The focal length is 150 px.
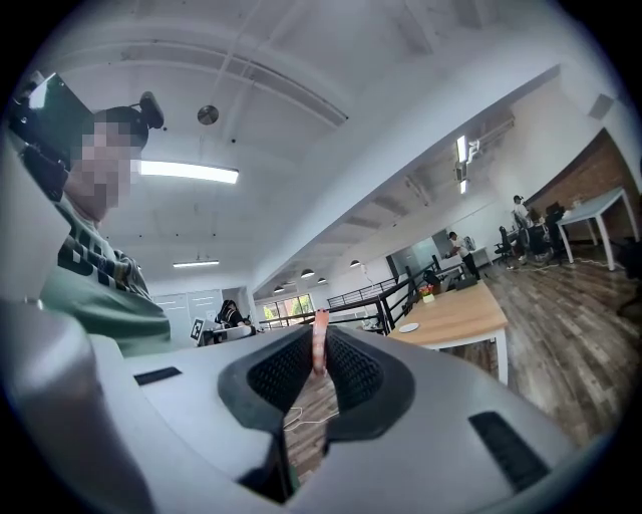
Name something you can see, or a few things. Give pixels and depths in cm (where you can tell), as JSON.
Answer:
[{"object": "small pink shrimp", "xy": [321, 341]}, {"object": "plate", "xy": [409, 327], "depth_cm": 98.4}]

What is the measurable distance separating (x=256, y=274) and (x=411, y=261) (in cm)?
731.9

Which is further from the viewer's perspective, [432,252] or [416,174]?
[432,252]

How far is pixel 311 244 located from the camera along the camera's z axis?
2.72 m

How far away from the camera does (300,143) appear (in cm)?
226.8

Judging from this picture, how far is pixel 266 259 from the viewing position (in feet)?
13.64

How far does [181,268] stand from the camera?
391.3 centimetres

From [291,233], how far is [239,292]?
3628 mm

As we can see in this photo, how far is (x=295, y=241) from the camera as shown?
293.8cm

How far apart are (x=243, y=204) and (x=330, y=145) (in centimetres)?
239.4

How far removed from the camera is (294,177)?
9.620ft

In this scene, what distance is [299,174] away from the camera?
2.80 m

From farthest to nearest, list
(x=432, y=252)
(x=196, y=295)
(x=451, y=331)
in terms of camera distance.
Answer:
(x=432, y=252)
(x=196, y=295)
(x=451, y=331)

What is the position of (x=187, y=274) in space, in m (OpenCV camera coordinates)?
(-4.428, 0.661, 3.983)

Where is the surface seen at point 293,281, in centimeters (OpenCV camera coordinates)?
(-154.1, 146.9, 802.6)

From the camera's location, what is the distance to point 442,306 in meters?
1.12

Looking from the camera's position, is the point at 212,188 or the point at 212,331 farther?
the point at 212,188

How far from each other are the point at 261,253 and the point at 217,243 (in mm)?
1569
